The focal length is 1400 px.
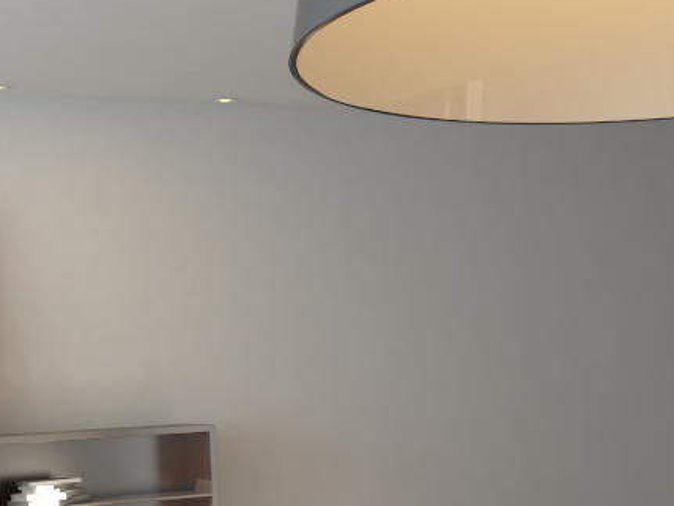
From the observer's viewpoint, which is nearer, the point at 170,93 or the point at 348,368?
the point at 170,93

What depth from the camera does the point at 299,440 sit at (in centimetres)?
891

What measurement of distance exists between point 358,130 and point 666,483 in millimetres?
3450

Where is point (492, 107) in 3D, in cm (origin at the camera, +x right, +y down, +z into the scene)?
(14, -13, 125)

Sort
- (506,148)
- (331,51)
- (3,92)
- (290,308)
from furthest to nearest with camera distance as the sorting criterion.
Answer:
(506,148) > (290,308) > (3,92) > (331,51)

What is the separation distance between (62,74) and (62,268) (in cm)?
120

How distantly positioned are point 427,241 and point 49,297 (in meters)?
2.60

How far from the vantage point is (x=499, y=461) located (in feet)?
31.2

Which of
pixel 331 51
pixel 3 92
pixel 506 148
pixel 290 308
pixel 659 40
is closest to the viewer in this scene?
pixel 331 51

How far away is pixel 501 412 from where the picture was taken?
31.4ft

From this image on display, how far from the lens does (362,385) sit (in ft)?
30.0

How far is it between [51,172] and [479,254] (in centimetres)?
297

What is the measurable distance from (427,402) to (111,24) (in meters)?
3.66

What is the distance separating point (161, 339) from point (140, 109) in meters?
1.42

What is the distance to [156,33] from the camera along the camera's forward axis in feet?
23.2

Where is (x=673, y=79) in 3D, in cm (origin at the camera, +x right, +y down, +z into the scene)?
(30, -15, 127)

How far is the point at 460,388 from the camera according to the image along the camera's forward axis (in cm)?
944

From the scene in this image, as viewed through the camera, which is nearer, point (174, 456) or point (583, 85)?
point (583, 85)

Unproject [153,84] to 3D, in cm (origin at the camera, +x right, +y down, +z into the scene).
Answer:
(-106, -97, 822)

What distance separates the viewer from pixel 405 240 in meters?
9.38

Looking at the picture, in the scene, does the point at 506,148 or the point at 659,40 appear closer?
the point at 659,40

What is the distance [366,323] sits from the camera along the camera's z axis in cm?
919

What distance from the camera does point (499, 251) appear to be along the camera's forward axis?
968cm
